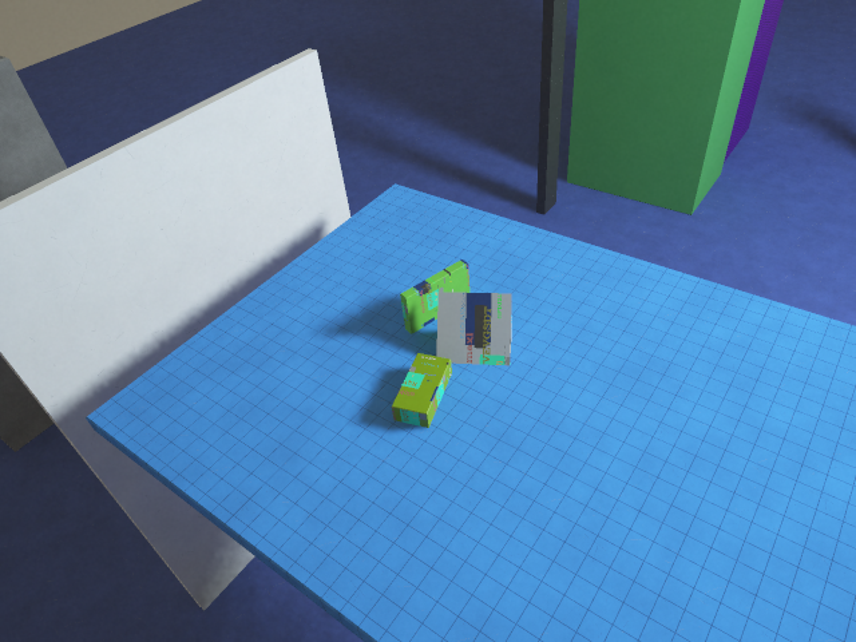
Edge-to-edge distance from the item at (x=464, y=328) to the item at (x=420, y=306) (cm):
2.2
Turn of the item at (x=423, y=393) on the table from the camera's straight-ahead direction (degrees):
24
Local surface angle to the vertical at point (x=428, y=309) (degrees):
0
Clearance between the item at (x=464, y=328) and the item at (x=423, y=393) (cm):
1.3
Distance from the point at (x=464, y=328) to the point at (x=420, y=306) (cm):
7.2
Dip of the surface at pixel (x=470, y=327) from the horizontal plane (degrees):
48
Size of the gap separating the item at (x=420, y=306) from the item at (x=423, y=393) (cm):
6.2
